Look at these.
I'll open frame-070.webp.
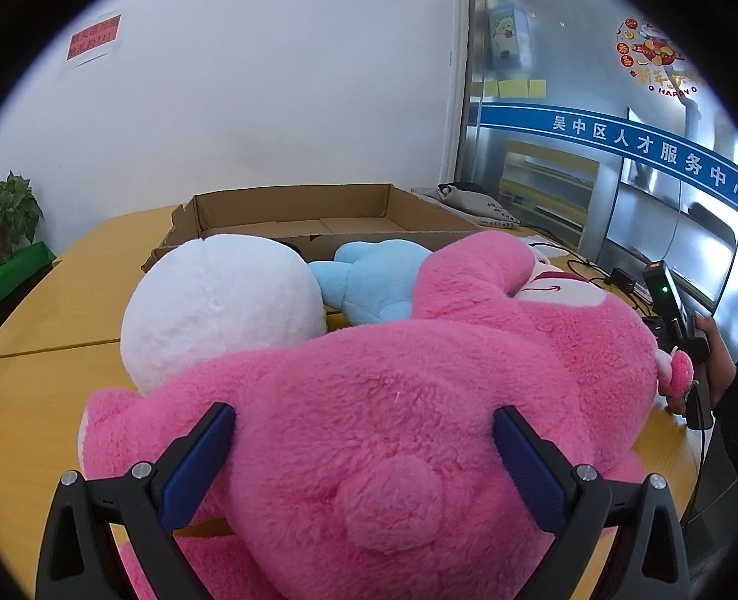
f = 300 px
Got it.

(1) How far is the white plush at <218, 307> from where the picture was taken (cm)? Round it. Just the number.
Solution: 17
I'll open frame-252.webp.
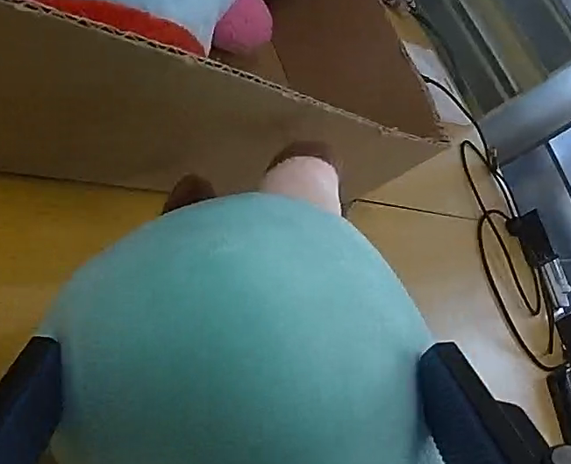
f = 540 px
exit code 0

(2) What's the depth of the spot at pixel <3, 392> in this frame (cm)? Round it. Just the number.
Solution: 9
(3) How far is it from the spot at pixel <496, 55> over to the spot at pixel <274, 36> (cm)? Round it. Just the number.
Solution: 58
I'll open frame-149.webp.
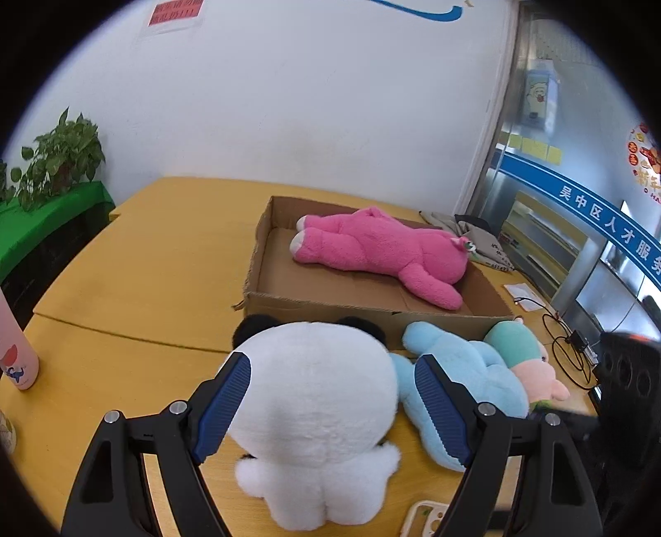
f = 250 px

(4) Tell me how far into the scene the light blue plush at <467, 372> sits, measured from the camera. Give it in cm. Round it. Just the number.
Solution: 22
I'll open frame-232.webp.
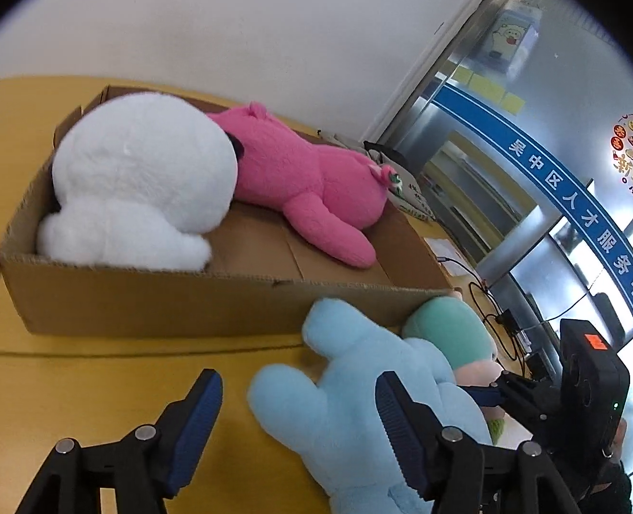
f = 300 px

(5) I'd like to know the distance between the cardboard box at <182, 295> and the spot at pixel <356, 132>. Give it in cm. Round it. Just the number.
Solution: 105
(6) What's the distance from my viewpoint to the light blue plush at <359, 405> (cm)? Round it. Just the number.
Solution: 15
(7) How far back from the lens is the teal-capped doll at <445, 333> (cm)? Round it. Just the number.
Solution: 26
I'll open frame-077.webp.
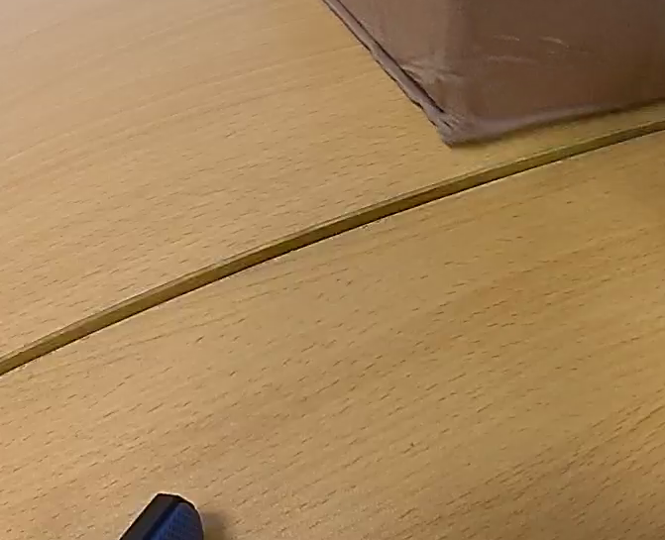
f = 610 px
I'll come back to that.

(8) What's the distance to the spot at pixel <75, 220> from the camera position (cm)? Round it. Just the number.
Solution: 23
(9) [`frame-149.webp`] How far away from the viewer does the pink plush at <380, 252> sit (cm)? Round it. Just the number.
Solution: 46
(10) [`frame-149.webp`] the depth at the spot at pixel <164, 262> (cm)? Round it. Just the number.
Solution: 43
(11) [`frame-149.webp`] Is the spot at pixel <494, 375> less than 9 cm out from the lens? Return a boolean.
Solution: false
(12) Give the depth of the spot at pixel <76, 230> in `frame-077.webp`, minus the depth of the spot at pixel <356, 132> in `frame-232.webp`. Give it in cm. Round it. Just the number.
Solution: -83
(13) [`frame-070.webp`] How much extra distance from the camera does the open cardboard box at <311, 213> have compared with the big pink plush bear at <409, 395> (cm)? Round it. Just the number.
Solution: 53
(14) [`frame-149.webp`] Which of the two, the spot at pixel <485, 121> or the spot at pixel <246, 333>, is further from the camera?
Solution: spot at pixel <485, 121>
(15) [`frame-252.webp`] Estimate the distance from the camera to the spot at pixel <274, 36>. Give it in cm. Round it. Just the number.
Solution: 35
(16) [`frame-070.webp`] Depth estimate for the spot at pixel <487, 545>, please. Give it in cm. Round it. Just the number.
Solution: 8
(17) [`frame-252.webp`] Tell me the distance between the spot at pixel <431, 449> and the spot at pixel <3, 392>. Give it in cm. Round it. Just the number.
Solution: 9
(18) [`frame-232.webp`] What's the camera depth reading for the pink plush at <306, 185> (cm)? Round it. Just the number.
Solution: 36
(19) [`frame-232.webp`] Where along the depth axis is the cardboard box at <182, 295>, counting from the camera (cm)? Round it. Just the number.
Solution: 16
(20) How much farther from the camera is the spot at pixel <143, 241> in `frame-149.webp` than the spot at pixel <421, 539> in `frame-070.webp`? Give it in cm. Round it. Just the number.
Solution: 39
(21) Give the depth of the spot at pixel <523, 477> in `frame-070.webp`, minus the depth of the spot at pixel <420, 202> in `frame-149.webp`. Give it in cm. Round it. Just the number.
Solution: -99
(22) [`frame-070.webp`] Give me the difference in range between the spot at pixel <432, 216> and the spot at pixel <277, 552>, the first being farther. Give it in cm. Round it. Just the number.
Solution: 47
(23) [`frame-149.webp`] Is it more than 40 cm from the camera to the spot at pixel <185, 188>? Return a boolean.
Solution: true
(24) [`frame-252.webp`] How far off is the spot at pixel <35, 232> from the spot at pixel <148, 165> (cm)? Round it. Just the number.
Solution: 5
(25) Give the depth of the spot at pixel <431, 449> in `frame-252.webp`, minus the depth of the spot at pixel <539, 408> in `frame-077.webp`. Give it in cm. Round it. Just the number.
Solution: -5
